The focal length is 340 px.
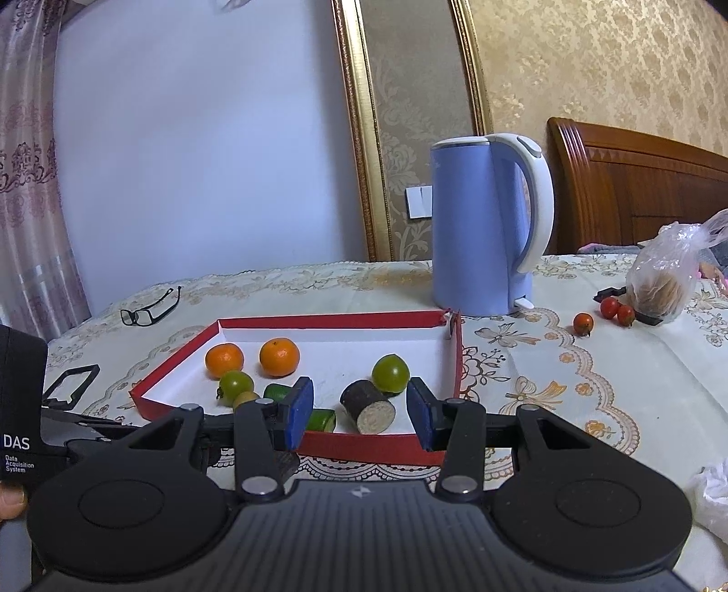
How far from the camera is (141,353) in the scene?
1.476 ft

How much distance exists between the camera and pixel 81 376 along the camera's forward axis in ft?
1.28

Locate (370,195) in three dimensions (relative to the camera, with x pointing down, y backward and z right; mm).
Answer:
(-299, -908, 28)

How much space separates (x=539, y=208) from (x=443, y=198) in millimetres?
131

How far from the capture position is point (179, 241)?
105.4 centimetres

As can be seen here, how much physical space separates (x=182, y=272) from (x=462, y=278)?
1.02 m

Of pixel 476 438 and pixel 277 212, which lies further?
pixel 277 212

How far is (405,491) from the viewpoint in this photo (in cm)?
5.5

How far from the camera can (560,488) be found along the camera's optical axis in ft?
0.16

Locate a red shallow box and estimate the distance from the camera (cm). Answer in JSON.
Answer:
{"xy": [364, 448], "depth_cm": 21.8}

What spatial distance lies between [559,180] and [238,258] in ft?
3.52

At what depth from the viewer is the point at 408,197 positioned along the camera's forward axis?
918 mm

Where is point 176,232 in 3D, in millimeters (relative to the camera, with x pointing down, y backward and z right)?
(-247, -1044, -641)

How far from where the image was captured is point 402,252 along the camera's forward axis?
98.0 cm

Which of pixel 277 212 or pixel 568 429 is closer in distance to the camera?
pixel 568 429

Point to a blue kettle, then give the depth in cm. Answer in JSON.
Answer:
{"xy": [482, 223], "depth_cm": 38.8}

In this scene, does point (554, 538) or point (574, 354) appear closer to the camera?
point (554, 538)

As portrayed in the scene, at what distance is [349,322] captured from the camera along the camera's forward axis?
15.72 inches

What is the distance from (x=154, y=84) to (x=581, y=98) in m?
1.49

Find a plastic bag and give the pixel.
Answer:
(664,273)
